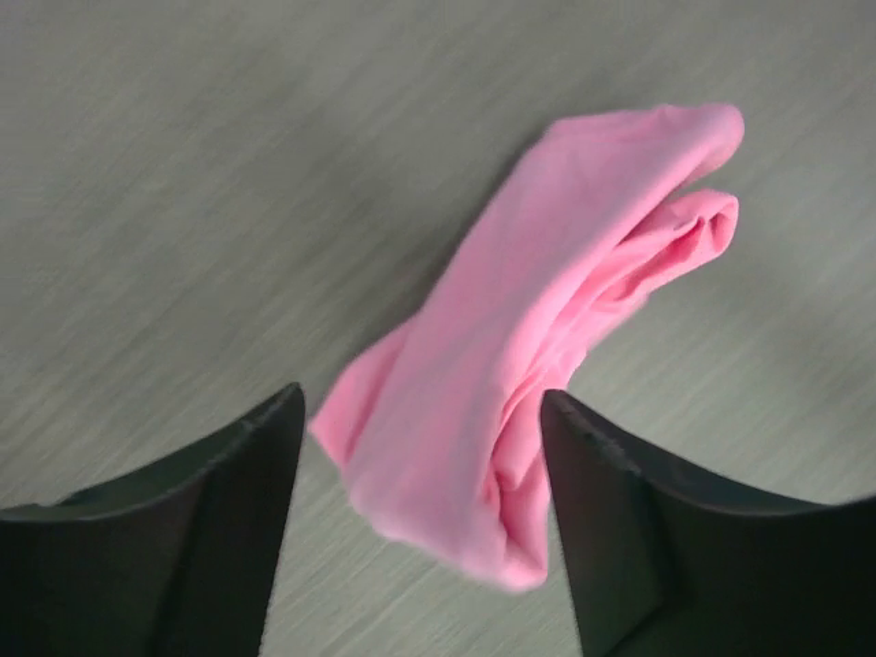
**Question:** In order to align with the cloth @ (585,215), should the arm translate left or right?
(A) left (B) right
**Answer:** B

**Question:** What's the depth of the cloth in this frame?
(A) 43.1 cm (B) 103.5 cm (C) 27.8 cm (D) 66.8 cm
**Answer:** C

